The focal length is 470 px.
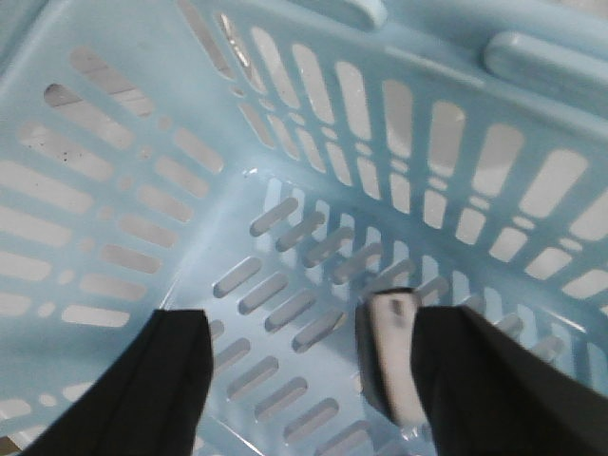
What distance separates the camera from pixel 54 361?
0.252m

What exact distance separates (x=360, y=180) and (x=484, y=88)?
130 millimetres

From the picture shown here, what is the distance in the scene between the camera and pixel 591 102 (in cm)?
12.0

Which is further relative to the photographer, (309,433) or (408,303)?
(309,433)

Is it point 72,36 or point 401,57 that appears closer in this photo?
point 401,57

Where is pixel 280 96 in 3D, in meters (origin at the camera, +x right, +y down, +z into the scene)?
(-0.009, -0.057, 0.220)

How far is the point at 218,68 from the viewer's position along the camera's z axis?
230 millimetres

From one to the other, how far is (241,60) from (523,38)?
4.84 inches

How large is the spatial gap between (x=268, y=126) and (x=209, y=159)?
0.161ft

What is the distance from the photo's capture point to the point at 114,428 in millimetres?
75

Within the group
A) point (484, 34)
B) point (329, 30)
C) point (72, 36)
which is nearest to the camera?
point (484, 34)

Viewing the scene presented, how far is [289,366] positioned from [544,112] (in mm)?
214

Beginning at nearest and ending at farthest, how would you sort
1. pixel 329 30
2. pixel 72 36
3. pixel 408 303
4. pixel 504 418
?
pixel 504 418, pixel 329 30, pixel 72 36, pixel 408 303

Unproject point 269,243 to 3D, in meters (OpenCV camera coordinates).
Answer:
(-0.021, 0.018, 0.314)

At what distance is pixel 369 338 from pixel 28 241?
0.171m

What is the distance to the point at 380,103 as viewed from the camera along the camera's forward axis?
0.174 metres

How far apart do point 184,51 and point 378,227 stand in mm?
154

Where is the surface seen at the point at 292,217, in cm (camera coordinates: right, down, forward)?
(-0.6, 0.0, 31.5)

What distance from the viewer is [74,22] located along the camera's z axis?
0.617ft

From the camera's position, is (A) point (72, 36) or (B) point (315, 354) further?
(B) point (315, 354)

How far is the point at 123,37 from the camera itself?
0.205 m

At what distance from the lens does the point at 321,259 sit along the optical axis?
0.302 metres

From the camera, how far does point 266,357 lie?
0.295m
